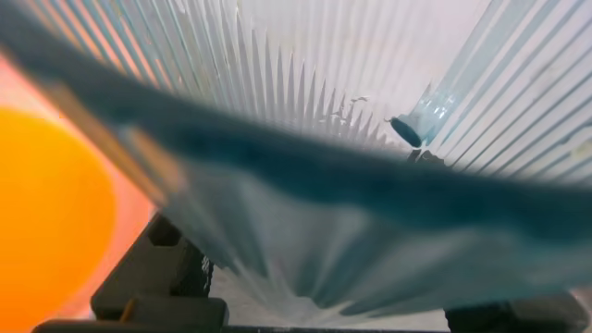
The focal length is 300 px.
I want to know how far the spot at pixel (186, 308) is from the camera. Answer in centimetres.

6.2 cm

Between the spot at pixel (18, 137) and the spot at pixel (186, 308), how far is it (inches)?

6.9 in

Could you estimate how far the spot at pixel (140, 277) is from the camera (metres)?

0.069 m

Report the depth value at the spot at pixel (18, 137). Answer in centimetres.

16.6 cm

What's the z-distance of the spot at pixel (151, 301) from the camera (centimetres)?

6.2 cm

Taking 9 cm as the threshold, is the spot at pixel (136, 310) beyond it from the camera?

No

